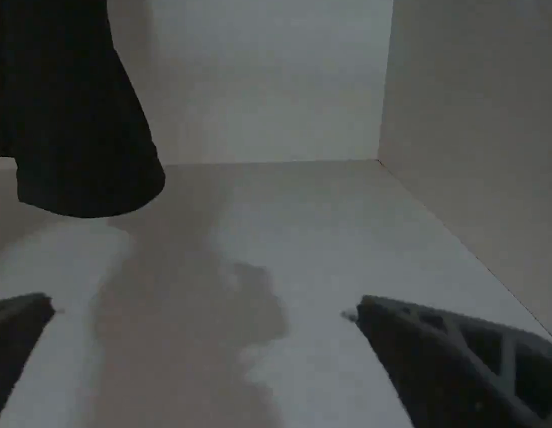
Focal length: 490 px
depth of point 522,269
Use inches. 18.4
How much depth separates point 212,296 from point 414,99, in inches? 7.4
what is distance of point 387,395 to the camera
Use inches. 14.3
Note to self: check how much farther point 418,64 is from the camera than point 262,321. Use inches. 7.8
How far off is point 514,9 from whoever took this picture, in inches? 17.2
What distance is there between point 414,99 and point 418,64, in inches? 1.8
